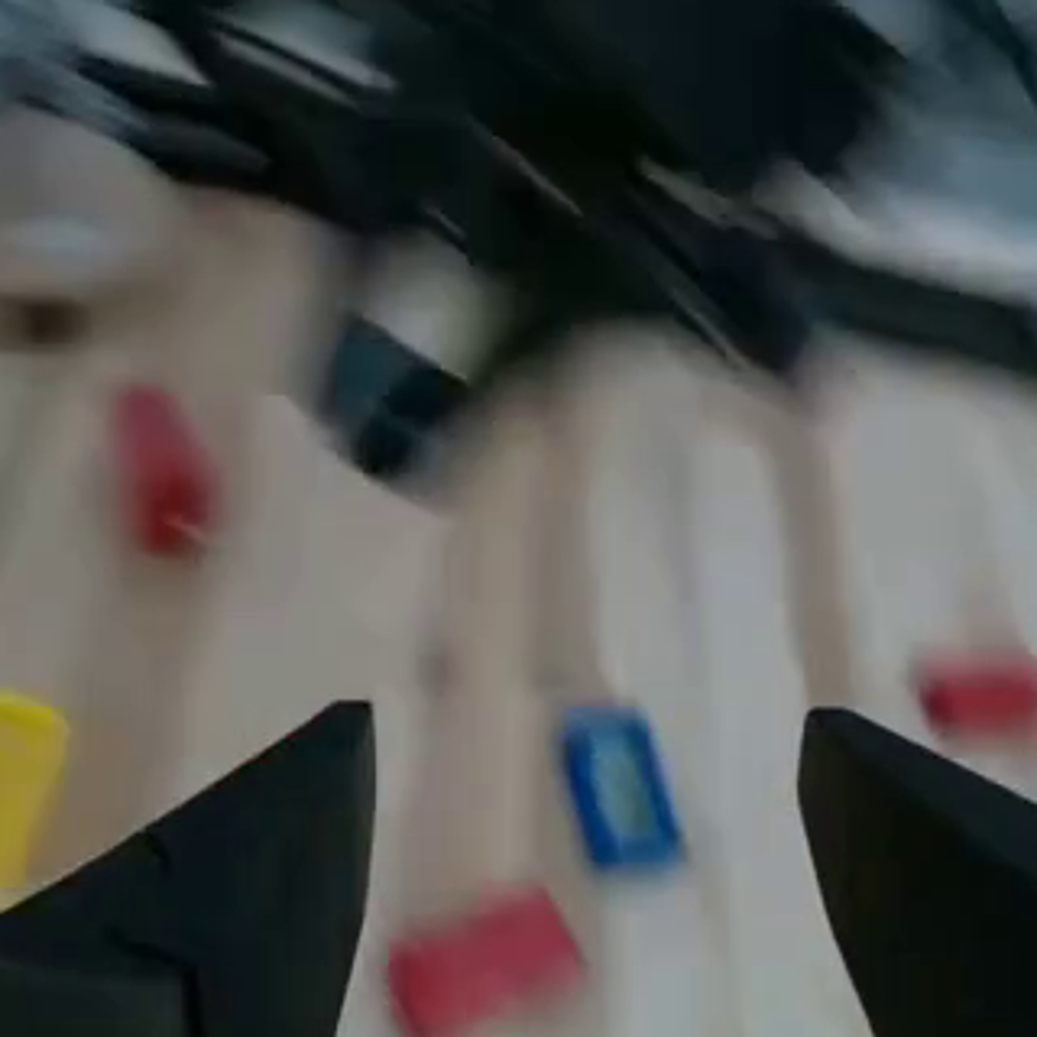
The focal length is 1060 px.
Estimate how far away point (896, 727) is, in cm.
48.7
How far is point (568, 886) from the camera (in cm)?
40.0
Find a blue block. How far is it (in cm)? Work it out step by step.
Pixel: (610, 753)
Edge pixels: (594, 707), (640, 866)
Size in the image = √((640 - 594)² + (866 - 707)²) = 166 px
True size ≈ 6.7 cm
Depth = focal length · true size / size in the image = 1060 · 6.7 / 166 = 42.8 cm
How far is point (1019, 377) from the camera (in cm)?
68.4
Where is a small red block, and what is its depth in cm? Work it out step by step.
Pixel: (481, 967)
Edge pixels: (397, 1003), (566, 929)
Size in the image = √((566 - 397)² + (1003 - 929)²) = 184 px
True size ≈ 6.4 cm
Depth = focal length · true size / size in the image = 1060 · 6.4 / 184 = 36.9 cm
